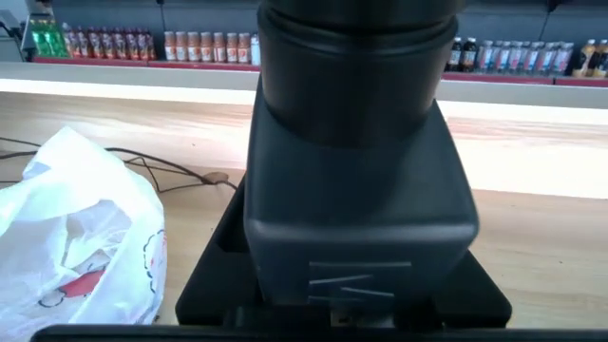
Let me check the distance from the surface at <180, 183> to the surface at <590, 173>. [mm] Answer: 627 millimeters
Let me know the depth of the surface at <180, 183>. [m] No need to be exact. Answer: 0.53 meters
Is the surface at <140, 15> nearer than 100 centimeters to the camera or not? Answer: no
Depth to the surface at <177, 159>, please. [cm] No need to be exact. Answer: 57 centimeters
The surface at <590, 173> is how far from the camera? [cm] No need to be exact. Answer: 44 centimeters
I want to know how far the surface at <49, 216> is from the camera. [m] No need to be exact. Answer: 0.38 meters
